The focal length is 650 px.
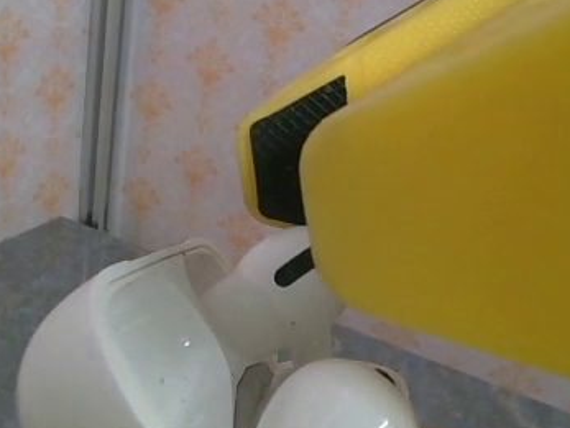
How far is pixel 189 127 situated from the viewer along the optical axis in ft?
2.517

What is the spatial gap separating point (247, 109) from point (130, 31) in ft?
0.538

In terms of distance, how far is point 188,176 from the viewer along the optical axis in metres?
0.789

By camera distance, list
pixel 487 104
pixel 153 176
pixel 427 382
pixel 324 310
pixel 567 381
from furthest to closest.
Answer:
pixel 153 176
pixel 567 381
pixel 427 382
pixel 324 310
pixel 487 104

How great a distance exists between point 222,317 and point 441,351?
2.193 feet

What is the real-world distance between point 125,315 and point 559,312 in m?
0.039

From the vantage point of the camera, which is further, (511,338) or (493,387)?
(493,387)

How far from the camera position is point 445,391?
613 millimetres

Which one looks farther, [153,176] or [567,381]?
[153,176]

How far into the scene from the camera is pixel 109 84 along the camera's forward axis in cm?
76.6

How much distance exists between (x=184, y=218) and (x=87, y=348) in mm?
762

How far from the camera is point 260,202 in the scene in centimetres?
9.3

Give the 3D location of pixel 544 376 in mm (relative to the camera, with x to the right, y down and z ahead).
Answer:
(279, 175, 676)

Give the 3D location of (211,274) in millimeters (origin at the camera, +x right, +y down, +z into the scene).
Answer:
(-10, 8, 88)

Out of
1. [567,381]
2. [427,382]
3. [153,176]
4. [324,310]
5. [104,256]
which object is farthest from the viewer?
[153,176]

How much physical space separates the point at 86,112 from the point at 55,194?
105 mm

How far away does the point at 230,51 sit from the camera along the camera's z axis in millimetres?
718

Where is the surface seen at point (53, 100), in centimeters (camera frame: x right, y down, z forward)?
(-25.6, -12.6, 73.2)

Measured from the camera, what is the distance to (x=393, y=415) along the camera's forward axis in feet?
0.208

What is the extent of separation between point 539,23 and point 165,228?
31.63 inches

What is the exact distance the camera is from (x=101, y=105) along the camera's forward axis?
0.776 m

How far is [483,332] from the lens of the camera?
0.154 ft

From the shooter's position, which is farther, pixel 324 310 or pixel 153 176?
pixel 153 176
